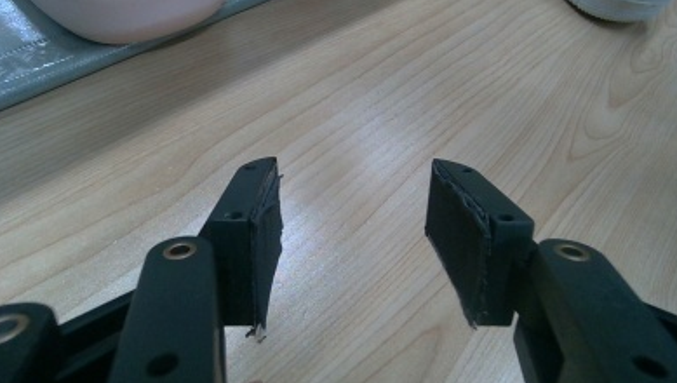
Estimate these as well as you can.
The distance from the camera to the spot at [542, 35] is 28.8 cm.
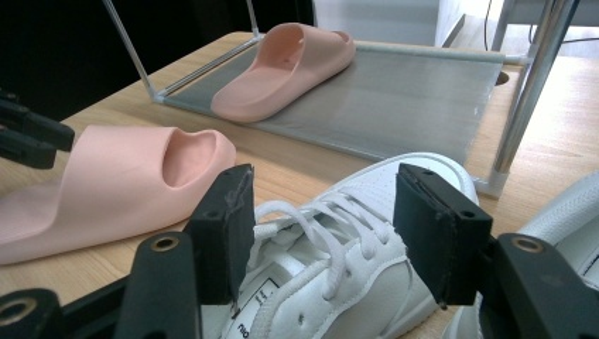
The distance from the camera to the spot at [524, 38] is 173.5 cm.
